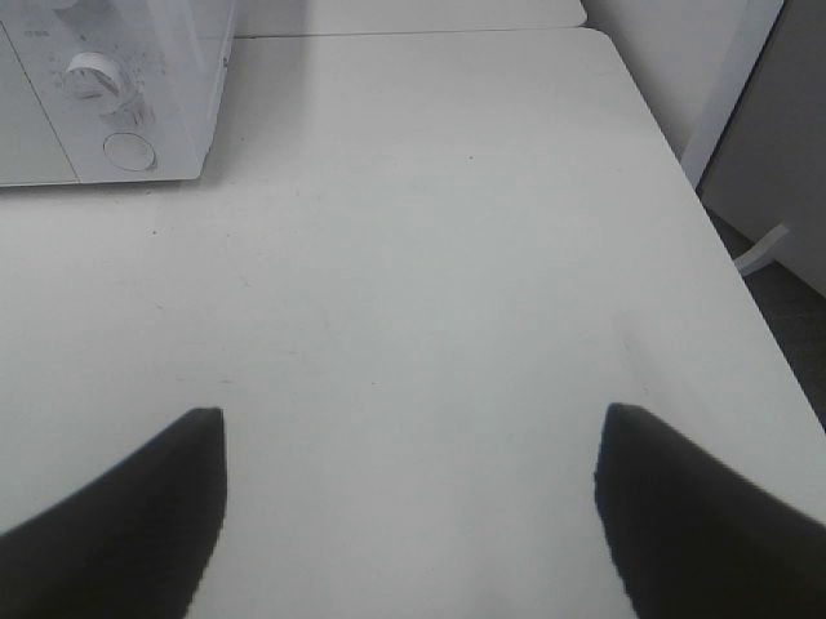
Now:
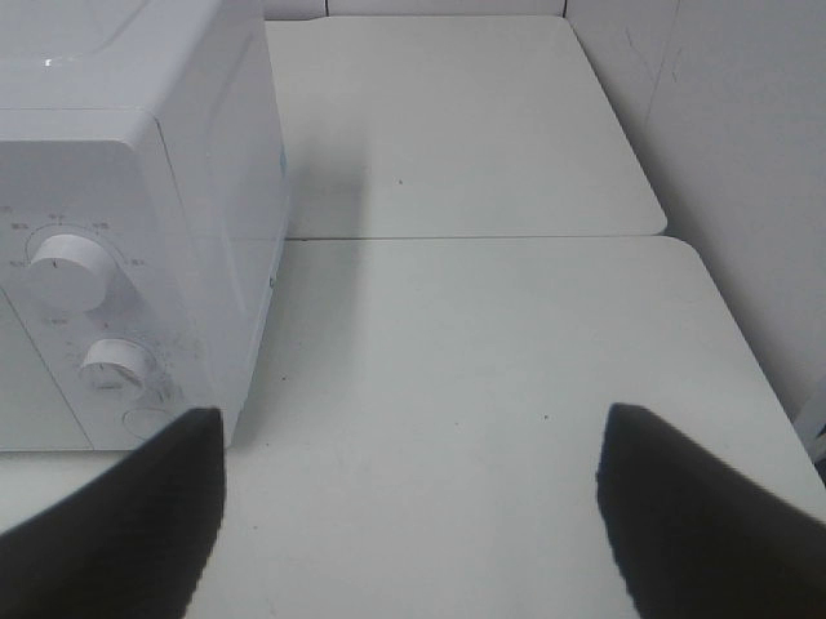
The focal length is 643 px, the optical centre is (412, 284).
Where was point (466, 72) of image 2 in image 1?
out of view
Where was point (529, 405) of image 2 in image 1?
[458, 151]
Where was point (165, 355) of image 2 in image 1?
[136, 71]
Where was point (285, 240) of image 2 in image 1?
[235, 34]
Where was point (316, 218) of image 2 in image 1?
[264, 19]
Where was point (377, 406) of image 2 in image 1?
[327, 156]
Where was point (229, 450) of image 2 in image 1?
[199, 188]
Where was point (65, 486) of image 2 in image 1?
[57, 216]
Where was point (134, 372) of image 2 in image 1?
[112, 78]
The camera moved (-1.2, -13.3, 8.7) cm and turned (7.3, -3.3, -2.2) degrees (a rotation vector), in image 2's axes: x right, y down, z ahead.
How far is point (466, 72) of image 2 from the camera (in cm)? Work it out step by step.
In image 1: out of view, so can't triangulate
Depth ≈ 91.3 cm
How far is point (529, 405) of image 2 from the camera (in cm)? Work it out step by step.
In image 1: (458, 151)
Lens distortion: small
Corrected for the turn = (458, 151) rotated by (-7.3, 3.3, 2.2) degrees = (498, 237)
Parallax in y = 237 - 405 = -168 px
Pixels from centre = 237 - 284 = -47 px
Depth = (focal length × move down - pixels from centre × move ahead) / parallax = (643 × (-13.3) - (-47) × 8.7) / (-168) = (-8551.9 - (-408.9)) / (-168) = -8143 / (-168) = 48.5 cm
